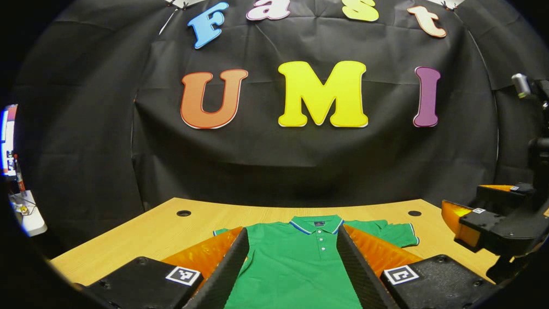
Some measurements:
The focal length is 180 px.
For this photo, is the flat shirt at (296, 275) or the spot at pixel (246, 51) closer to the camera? the flat shirt at (296, 275)
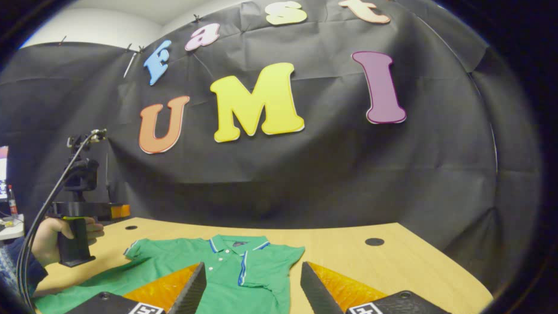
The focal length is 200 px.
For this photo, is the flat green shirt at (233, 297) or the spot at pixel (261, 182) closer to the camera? the flat green shirt at (233, 297)
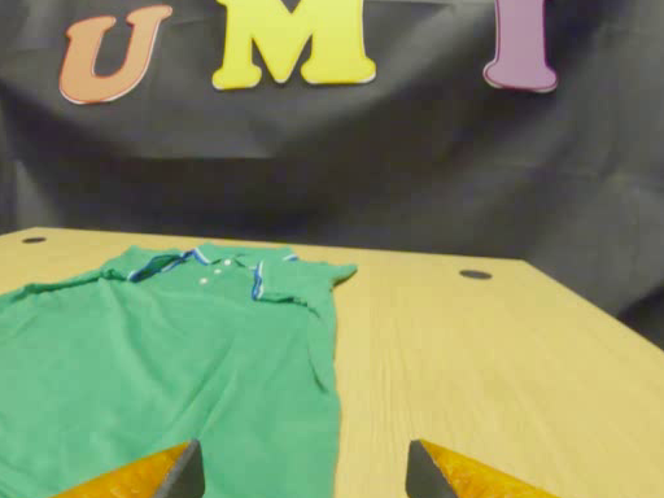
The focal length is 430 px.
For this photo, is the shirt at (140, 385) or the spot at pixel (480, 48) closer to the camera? the shirt at (140, 385)
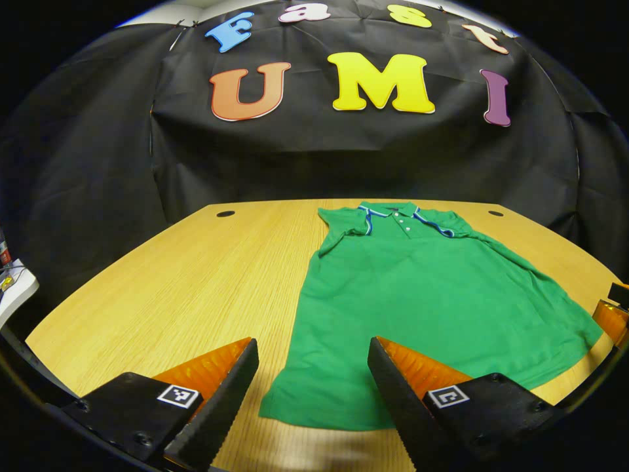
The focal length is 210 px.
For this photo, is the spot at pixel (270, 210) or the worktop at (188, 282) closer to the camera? the worktop at (188, 282)
